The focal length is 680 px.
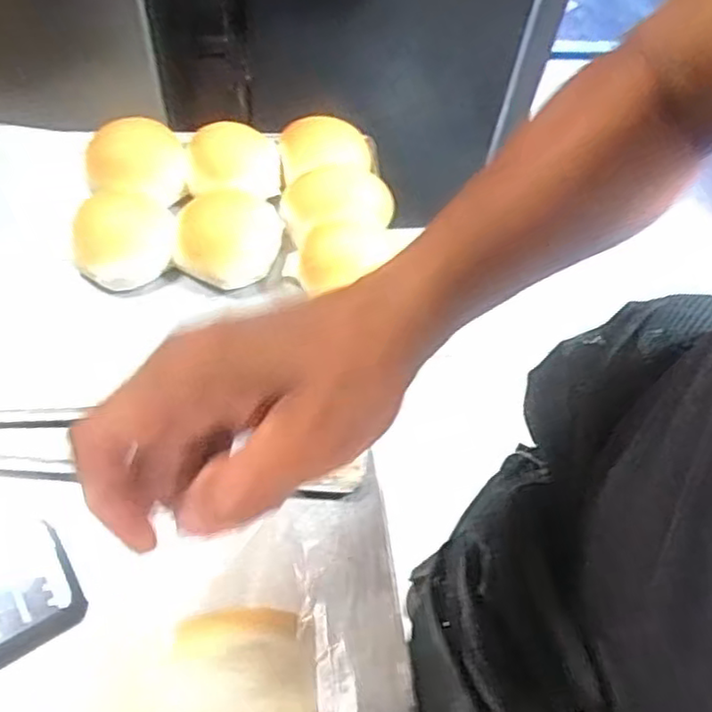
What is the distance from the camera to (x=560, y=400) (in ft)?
1.38

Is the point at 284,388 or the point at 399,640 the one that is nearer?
the point at 284,388

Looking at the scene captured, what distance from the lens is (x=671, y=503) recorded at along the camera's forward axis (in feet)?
0.86

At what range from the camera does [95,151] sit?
2.069 ft

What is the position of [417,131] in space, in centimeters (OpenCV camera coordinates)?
(15.0, -54.8, 164.2)

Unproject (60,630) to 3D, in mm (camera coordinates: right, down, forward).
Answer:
(-197, 182, 453)

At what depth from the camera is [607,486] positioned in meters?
0.32

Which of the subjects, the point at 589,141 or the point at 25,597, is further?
the point at 25,597

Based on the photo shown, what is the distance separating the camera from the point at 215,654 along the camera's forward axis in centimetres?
27.0

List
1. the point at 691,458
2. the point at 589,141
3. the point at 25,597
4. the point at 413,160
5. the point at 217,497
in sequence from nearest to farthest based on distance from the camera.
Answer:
the point at 217,497 → the point at 691,458 → the point at 589,141 → the point at 25,597 → the point at 413,160

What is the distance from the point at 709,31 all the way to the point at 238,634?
30.6 centimetres

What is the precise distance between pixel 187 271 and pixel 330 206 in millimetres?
142

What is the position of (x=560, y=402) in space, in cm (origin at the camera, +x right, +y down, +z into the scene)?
(12.7, 2.9, 41.8)

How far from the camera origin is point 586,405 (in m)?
0.39

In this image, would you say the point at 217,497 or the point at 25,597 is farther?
the point at 25,597

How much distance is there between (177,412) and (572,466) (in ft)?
0.74

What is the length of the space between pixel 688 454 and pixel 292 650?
6.94 inches

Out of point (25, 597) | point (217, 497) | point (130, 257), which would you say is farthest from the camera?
point (130, 257)

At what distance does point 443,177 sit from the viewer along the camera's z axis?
1784 millimetres

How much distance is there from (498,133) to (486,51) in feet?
0.70

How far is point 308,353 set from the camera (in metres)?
0.23

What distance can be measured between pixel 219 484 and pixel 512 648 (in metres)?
0.18

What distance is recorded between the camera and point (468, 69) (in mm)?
1569
